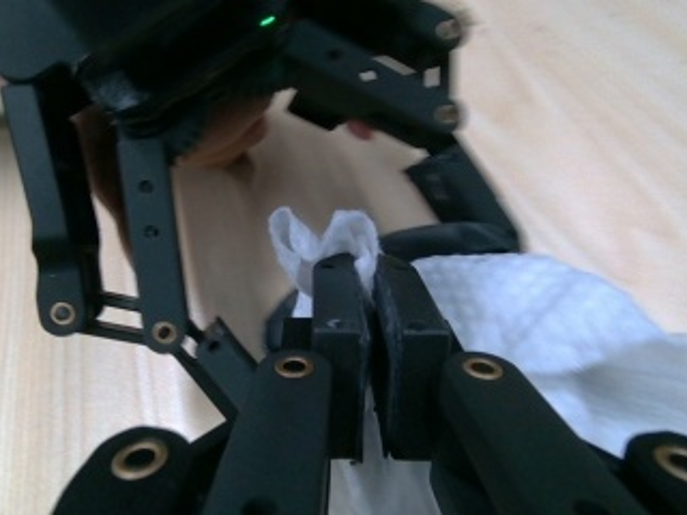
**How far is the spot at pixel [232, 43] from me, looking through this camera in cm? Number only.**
10.2

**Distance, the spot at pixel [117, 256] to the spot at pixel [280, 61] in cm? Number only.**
10.8

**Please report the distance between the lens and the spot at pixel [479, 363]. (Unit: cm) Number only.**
7.0

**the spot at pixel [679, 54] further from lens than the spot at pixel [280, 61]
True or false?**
True

